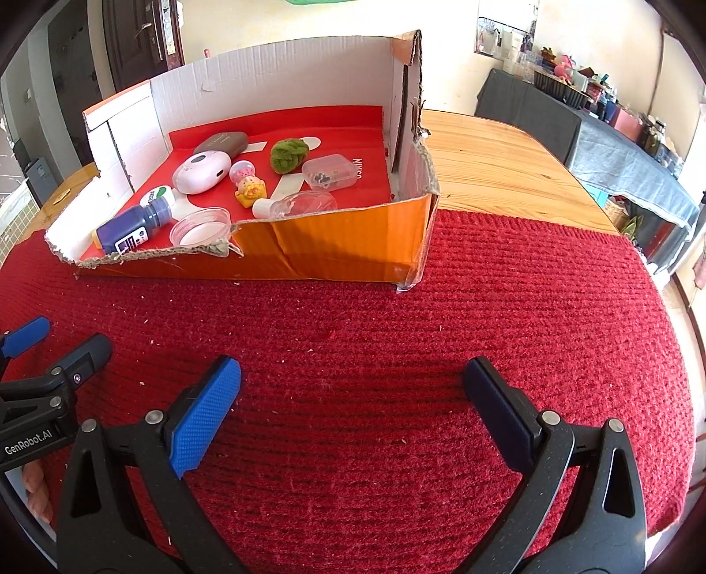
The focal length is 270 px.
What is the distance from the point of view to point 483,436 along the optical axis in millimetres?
84

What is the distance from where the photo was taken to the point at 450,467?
78 mm

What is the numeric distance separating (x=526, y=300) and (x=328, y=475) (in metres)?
0.12

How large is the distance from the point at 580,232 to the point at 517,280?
10.5 centimetres

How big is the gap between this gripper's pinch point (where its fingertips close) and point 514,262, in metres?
0.10

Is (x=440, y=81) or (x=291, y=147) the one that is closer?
(x=291, y=147)

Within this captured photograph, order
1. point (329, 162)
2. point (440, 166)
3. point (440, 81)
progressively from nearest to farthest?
point (329, 162) < point (440, 166) < point (440, 81)

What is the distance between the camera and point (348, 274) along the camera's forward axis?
116mm

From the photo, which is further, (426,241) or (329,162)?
(329,162)

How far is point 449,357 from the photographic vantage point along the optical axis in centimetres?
10.5

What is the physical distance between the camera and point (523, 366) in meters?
0.10

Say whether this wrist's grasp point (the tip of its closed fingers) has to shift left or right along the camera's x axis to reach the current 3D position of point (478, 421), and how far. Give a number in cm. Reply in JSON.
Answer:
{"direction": "right", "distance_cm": 4.9}

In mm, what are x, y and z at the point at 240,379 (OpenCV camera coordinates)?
(-44, 38, 99)

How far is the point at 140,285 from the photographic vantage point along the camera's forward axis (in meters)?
0.13

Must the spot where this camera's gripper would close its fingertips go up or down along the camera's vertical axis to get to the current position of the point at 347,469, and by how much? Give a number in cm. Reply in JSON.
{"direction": "down", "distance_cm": 2.8}

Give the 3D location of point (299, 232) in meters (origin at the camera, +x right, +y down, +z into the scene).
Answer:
(-0.016, -0.017, 0.084)

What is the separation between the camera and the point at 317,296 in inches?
4.86

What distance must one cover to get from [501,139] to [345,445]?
353 mm

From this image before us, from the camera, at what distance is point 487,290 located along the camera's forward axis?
4.91 inches

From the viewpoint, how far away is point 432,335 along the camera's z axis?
11.1 centimetres

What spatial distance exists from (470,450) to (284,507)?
71mm

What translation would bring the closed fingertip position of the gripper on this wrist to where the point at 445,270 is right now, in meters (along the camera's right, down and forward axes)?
(0.047, -0.044, 0.004)

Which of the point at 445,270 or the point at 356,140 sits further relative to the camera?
the point at 356,140

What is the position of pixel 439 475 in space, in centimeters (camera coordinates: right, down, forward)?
(3.2, 6.9, 7.7)

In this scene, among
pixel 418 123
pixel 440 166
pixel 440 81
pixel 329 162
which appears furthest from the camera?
pixel 440 81

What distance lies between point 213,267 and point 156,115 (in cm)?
25.1
